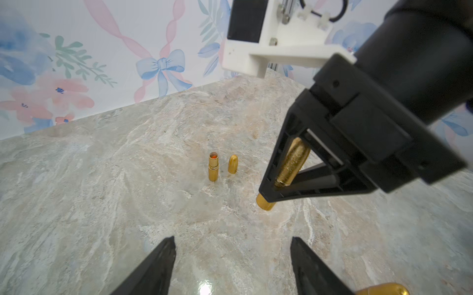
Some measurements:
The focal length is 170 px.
Q: How far forward until the jaws are level with the loose gold cap?
A: about 0.218 m
Q: What advance is still needed to bring the fingertips level with the opened gold lipstick?
A: about 0.189 m
Q: Tell me the sideways distance I'd have to cover to line up with the loose gold cap.
A: 0.001 m left
